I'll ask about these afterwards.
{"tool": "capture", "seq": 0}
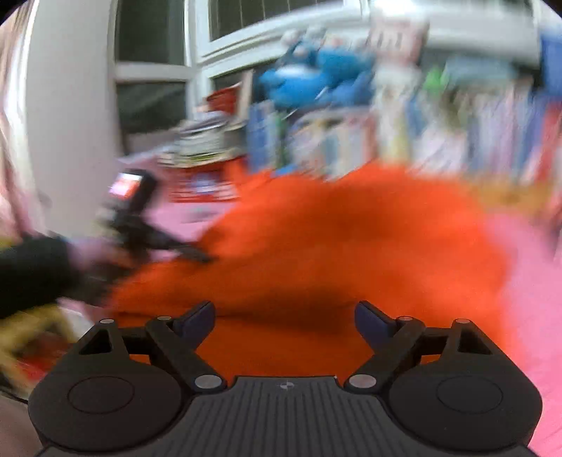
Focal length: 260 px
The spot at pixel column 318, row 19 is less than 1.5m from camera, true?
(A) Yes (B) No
(A) Yes
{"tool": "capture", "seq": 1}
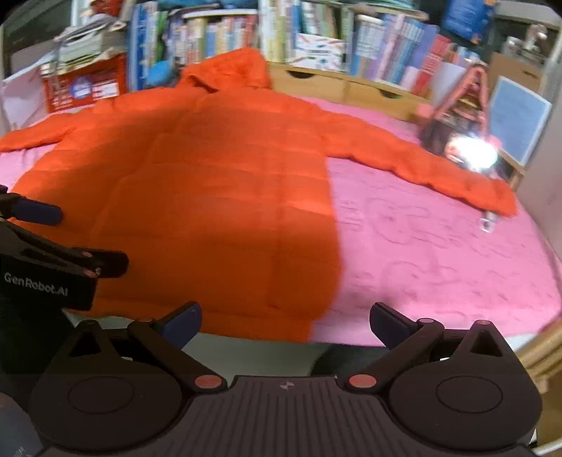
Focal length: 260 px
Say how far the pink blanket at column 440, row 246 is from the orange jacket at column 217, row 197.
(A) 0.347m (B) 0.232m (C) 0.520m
(B) 0.232m
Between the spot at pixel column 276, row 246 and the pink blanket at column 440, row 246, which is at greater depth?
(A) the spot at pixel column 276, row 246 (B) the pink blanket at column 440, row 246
(B) the pink blanket at column 440, row 246
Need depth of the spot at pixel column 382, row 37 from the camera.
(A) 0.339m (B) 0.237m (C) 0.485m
(C) 0.485m
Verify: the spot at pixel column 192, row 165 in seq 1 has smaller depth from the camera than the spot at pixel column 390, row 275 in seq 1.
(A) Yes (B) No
(B) No
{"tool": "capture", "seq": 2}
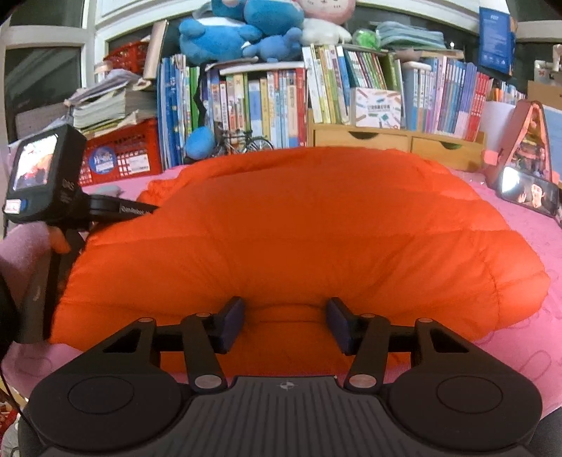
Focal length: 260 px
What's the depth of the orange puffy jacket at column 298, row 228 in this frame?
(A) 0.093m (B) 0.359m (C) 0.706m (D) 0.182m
(D) 0.182m
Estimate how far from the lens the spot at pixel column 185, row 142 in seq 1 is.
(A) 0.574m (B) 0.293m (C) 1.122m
(B) 0.293m
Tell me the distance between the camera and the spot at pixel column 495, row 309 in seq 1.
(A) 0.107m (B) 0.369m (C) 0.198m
(C) 0.198m
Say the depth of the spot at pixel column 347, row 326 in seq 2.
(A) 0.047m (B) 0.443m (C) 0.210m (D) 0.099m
(D) 0.099m
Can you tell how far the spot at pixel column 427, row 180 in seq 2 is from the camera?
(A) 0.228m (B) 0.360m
(A) 0.228m
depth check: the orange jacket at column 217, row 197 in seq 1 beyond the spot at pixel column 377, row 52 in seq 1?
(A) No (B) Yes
(A) No
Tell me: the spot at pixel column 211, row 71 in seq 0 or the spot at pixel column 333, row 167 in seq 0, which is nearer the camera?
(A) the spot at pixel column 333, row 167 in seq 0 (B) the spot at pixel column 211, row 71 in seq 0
(A) the spot at pixel column 333, row 167 in seq 0
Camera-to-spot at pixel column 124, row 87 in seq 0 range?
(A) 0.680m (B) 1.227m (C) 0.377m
(A) 0.680m
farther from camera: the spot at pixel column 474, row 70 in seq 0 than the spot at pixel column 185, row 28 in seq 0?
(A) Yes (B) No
(B) No
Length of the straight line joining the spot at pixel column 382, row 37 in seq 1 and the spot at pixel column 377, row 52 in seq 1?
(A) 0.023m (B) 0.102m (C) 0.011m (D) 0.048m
(D) 0.048m
